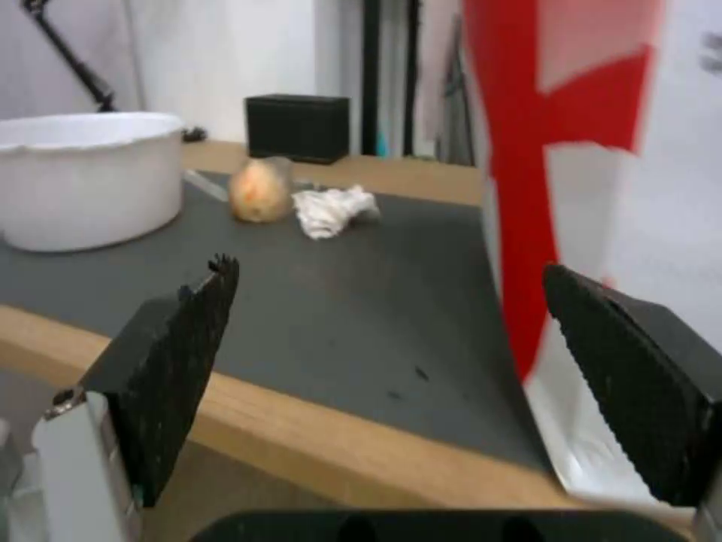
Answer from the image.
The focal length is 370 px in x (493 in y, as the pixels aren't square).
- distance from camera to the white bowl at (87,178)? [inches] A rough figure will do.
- 15 in
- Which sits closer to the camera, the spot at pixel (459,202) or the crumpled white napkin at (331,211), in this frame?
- The crumpled white napkin at (331,211)
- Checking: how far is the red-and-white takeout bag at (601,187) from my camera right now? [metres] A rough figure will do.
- 0.16 m
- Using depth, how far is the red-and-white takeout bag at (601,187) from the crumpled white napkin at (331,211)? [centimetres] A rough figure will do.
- 33 cm
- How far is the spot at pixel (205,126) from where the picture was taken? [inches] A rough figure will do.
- 39 in
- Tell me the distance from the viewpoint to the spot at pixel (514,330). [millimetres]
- 229 mm
